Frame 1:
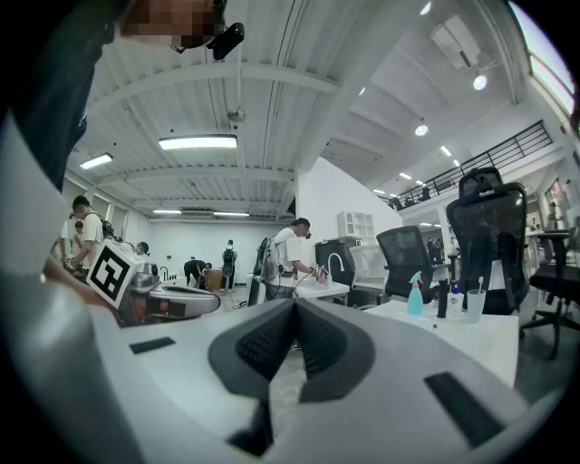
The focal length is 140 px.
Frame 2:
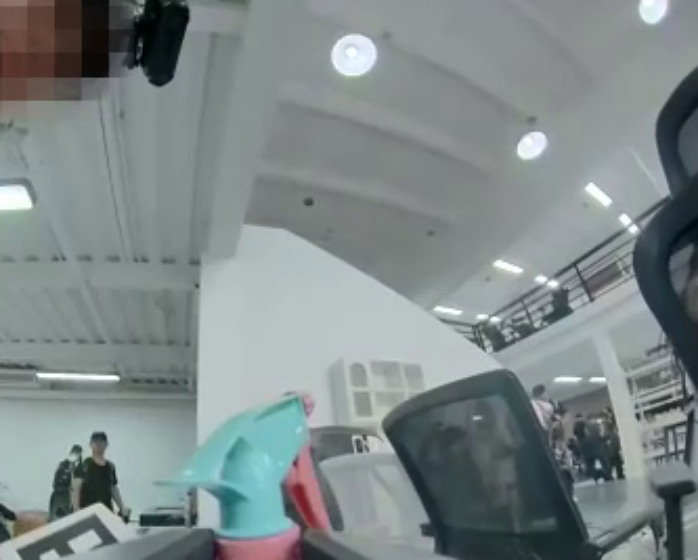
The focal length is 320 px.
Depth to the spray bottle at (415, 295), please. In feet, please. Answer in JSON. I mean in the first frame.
{"estimate_ft": 1.7}

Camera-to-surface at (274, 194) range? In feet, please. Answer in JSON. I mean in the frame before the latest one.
{"estimate_ft": 12.6}

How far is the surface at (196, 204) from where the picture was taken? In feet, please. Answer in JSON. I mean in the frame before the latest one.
{"estimate_ft": 12.6}

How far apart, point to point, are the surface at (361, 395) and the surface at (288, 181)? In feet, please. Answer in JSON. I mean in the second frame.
{"estimate_ft": 12.5}

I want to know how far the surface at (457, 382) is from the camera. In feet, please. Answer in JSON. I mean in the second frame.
{"estimate_ft": 1.9}

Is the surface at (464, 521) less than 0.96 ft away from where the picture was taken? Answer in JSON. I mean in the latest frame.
{"estimate": false}

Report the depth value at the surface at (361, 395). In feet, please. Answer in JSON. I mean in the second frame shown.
{"estimate_ft": 9.3}

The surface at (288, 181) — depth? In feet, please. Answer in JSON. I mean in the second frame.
{"estimate_ft": 17.4}

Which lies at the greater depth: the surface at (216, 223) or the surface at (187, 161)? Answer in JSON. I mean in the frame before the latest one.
{"estimate": "surface at (216, 223)"}

